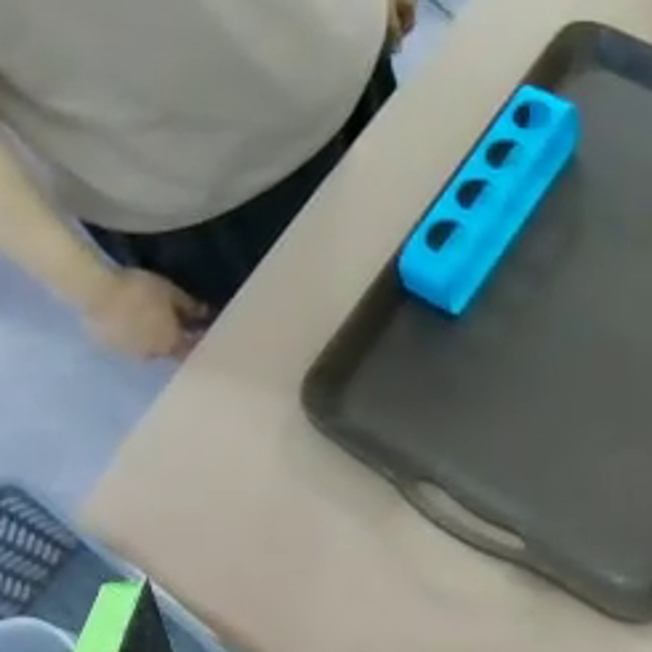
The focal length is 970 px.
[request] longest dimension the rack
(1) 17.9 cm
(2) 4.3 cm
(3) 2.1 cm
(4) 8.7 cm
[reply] 1
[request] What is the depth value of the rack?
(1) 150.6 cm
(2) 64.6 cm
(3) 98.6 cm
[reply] 2
